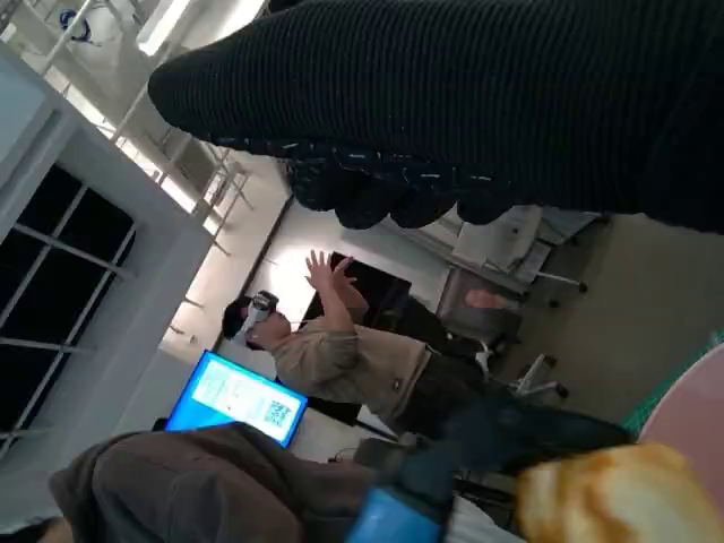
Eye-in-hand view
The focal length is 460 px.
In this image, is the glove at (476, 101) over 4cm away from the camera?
Yes.

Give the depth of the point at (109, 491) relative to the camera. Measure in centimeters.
Roughly 52.1cm.

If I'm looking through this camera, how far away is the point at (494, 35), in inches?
Roughly 2.7in.

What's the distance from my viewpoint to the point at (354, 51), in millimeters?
Roughly 76mm.

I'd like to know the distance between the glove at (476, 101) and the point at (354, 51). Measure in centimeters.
Roughly 2.2cm.

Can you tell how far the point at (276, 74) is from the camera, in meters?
Roughly 0.083m.

